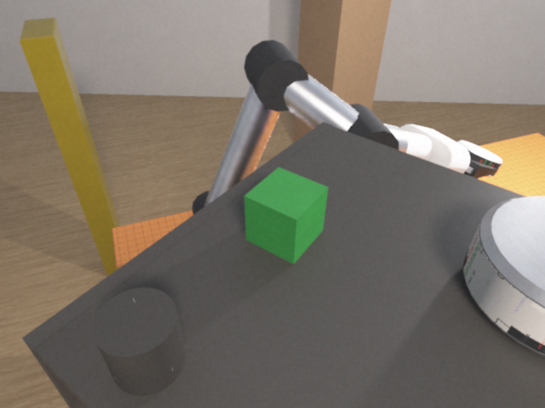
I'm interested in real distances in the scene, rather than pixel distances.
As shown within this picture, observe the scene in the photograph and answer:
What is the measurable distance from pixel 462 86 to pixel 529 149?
7.512ft

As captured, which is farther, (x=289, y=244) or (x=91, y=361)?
(x=289, y=244)

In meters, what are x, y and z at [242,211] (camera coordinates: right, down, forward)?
(-0.019, 0.005, 0.262)

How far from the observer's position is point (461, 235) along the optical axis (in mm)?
247

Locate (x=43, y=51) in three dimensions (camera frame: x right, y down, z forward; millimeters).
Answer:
(-667, -446, 1206)

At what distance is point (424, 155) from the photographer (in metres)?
0.608

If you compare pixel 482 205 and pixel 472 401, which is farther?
pixel 482 205

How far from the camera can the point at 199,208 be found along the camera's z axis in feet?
2.162

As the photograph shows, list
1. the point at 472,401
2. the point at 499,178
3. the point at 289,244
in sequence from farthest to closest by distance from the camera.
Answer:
1. the point at 499,178
2. the point at 289,244
3. the point at 472,401

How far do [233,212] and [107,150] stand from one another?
2.578m

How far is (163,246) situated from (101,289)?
1.58 inches

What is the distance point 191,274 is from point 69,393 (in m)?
0.089

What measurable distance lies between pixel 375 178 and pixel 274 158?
74 millimetres

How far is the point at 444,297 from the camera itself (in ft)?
0.697

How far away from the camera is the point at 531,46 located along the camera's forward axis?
2900 mm

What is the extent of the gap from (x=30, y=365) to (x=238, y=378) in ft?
5.476

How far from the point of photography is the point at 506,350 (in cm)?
19.0

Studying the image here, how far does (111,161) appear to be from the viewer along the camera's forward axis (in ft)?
8.245

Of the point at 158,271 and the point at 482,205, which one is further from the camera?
the point at 482,205

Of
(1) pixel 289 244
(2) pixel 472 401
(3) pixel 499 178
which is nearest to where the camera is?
(2) pixel 472 401

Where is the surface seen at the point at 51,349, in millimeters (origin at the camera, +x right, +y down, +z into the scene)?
(-100, 66, 187)

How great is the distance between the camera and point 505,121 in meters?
2.960

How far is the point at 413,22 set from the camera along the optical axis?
2.820 m
